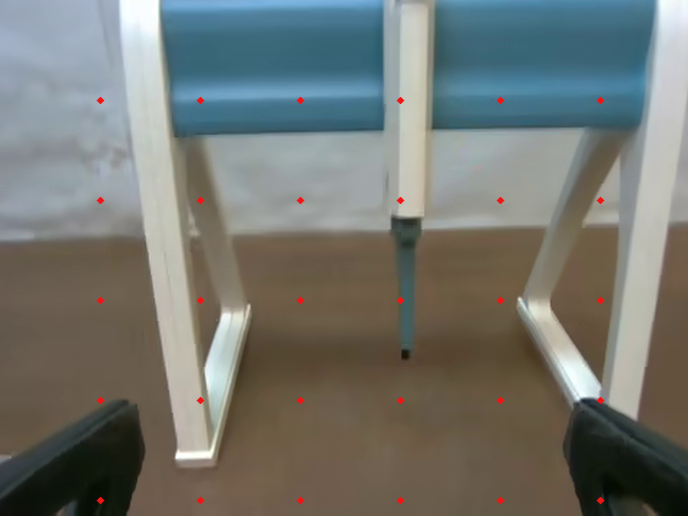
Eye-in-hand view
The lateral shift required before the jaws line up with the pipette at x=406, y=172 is 1.0 inches right.
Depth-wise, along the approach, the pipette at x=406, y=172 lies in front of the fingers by 6.6 inches.
